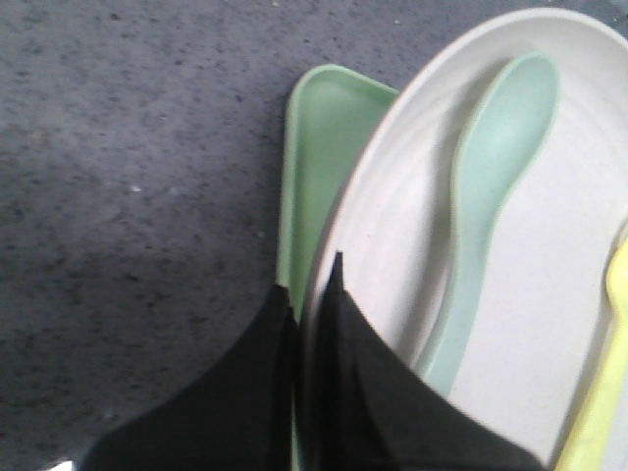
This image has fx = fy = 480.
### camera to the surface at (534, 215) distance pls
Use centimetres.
19.0 cm

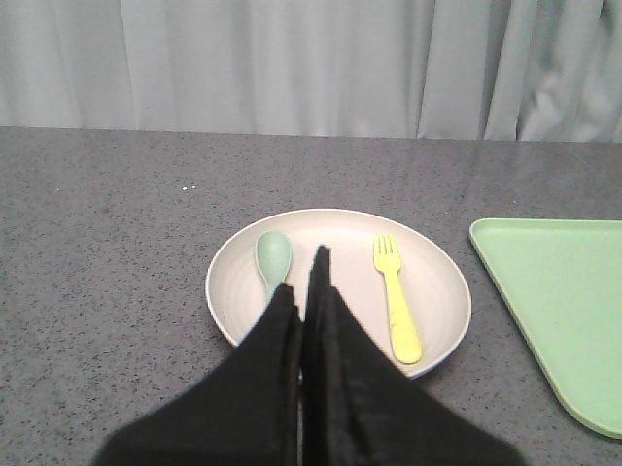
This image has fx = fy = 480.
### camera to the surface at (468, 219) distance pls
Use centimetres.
55.7 cm

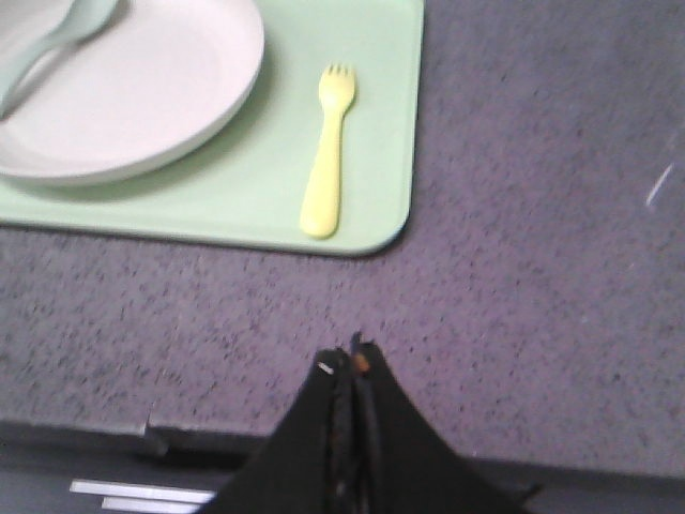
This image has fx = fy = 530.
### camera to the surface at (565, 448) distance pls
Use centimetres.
24.8 cm

